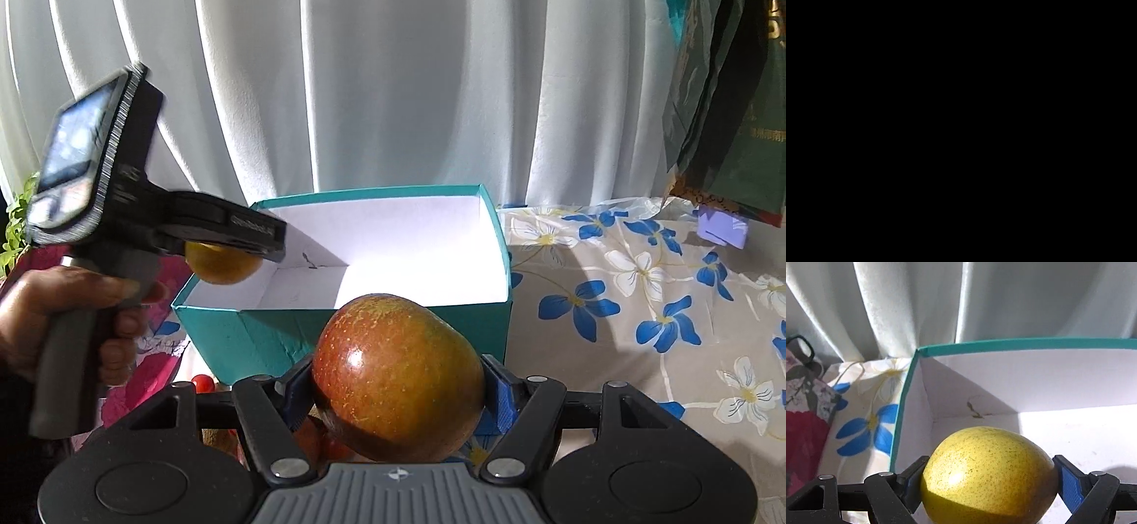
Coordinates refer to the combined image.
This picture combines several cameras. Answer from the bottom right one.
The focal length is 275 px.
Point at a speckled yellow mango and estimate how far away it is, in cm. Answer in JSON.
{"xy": [989, 478], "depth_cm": 10.4}
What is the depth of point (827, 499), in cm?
7.3
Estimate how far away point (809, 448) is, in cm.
27.7
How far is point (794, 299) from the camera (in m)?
0.332
